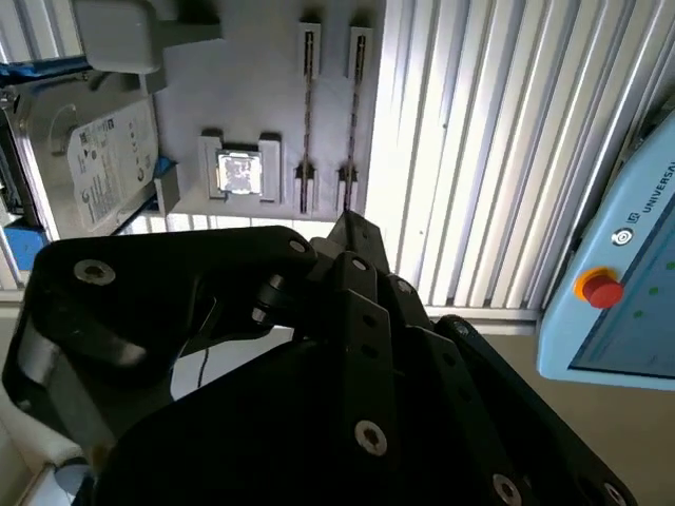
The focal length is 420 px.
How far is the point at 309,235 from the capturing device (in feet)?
1.276

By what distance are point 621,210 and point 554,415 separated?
31.9cm

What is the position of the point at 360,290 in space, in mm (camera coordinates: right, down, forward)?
(6, 10, 107)

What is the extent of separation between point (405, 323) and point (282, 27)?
0.269 metres

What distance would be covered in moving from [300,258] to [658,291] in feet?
1.380

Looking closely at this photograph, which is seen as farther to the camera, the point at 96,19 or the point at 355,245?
the point at 96,19

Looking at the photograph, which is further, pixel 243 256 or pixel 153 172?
pixel 153 172

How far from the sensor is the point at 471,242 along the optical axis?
0.399 m

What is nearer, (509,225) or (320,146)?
(320,146)

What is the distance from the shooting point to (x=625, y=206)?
339mm

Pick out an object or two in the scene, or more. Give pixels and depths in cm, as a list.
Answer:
- light-blue pendant (623, 273): 37.0 cm

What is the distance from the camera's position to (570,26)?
0.307 meters

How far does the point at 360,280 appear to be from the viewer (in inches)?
4.38

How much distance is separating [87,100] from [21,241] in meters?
0.087

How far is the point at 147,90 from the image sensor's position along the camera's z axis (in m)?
0.283

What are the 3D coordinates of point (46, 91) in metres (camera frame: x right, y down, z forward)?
(-0.143, -0.079, 0.203)

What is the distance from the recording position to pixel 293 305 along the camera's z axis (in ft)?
0.359

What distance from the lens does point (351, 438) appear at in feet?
0.201
